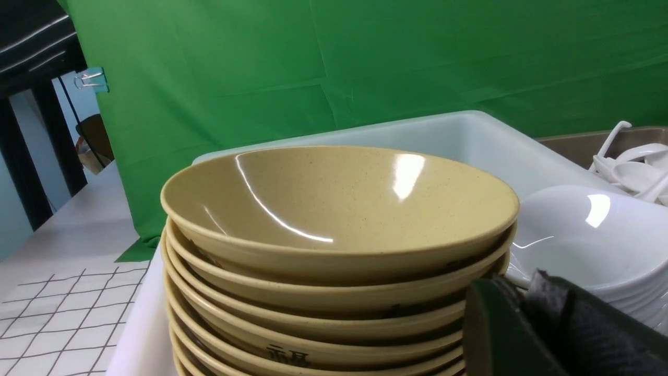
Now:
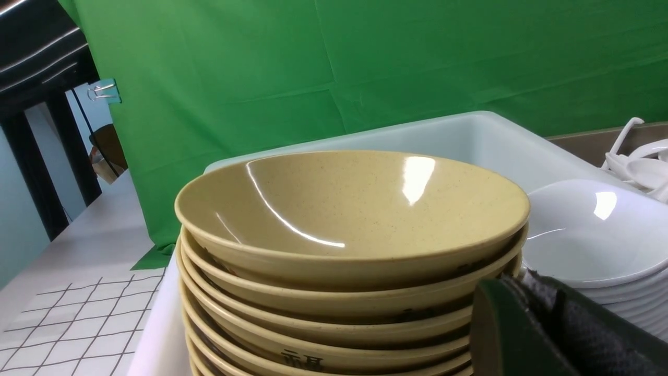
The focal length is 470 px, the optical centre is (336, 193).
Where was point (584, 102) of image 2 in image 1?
[573, 104]
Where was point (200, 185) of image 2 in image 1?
[187, 176]
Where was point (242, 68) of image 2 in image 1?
[233, 60]
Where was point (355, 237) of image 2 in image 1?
[343, 233]
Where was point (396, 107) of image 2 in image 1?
[388, 105]
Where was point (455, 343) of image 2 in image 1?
[443, 340]
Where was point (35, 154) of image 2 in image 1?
[19, 143]
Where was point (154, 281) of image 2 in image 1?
[139, 274]
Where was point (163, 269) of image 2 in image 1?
[147, 262]
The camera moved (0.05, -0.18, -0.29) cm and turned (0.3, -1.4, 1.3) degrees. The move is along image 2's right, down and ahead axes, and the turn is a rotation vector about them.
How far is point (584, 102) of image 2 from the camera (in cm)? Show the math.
In image 1: (573, 104)
Lens distortion: small
Corrected for the turn = (573, 104) rotated by (-0.3, 1.4, -1.3) degrees = (585, 100)
Disparity in y = 100 − 102 = -2 px, too small to triangulate
Depth ≈ 64.8 cm
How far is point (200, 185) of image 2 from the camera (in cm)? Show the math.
In image 1: (187, 176)
Lens distortion: small
Corrected for the turn = (187, 176) rotated by (-0.3, 1.4, -1.3) degrees = (199, 182)
Disparity in y = 182 − 185 = -3 px, too small to triangulate
Depth ≈ 31.3 cm
